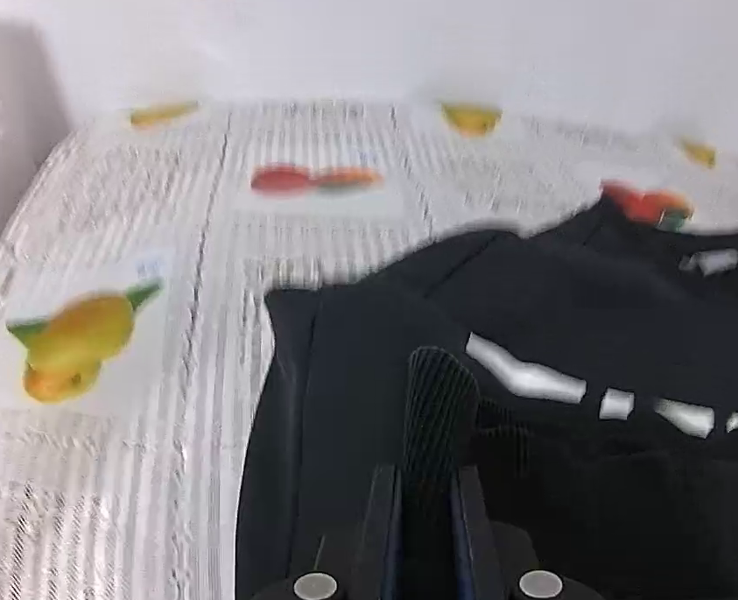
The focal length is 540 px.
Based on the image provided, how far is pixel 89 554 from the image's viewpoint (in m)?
0.157

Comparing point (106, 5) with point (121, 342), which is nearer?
point (121, 342)

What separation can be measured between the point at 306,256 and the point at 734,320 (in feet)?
0.779

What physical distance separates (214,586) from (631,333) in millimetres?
209

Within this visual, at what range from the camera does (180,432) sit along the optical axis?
19.6 cm

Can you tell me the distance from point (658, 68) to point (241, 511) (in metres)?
0.493

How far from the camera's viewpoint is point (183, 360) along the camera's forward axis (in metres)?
0.220

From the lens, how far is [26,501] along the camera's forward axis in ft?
0.549

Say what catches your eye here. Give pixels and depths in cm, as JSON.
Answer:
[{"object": "black knit sweatshirt", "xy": [736, 479], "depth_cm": 18.0}]

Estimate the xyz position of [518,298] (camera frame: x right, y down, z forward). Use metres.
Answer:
(0.067, -0.001, 0.236)

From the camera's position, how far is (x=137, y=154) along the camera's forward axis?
340 millimetres

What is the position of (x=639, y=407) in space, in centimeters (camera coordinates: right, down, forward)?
(11.4, 4.5, 20.5)

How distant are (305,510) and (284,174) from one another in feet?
0.735

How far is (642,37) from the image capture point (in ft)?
1.307

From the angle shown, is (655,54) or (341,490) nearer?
(341,490)

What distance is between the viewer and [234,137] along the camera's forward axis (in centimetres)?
36.0

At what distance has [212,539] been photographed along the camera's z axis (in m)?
0.167

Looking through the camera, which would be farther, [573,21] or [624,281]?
[573,21]
